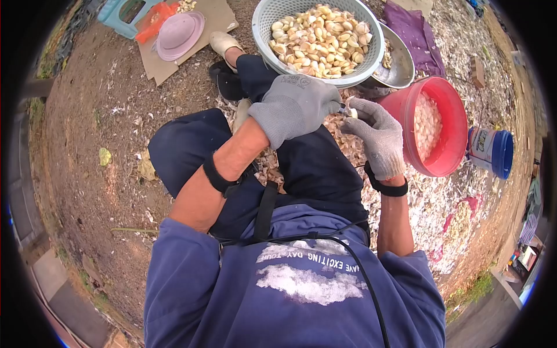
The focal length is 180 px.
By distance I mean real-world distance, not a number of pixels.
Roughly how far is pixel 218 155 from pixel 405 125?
0.459 meters

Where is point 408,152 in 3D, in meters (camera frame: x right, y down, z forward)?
(0.353, -0.071, 0.407)

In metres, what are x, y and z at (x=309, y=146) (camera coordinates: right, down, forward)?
(0.056, -0.064, 0.365)

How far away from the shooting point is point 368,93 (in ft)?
2.170

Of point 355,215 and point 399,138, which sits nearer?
point 399,138

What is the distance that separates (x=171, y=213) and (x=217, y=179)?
4.23 inches

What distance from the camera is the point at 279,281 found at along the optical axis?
0.633ft

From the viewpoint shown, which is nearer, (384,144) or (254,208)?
(384,144)

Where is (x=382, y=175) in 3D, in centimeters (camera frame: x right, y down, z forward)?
(17.6, -0.4, 28.0)

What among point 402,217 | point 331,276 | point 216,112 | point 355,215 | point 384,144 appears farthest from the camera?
point 216,112

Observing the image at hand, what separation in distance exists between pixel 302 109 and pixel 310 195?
0.240m

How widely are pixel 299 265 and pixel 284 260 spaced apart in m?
0.023

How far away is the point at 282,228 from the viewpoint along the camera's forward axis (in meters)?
0.359

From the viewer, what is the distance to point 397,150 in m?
0.253

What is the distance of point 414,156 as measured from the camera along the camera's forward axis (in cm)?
39.4

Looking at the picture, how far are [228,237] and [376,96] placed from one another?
2.596 ft

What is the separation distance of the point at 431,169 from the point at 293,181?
1.539 ft

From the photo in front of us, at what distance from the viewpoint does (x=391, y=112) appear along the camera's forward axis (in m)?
0.447

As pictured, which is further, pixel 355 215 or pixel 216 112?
pixel 216 112

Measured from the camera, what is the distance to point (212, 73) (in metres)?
0.593

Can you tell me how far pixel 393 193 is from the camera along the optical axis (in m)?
0.283

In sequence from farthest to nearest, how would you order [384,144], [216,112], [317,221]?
[216,112] → [317,221] → [384,144]

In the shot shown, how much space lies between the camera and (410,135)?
0.368 m
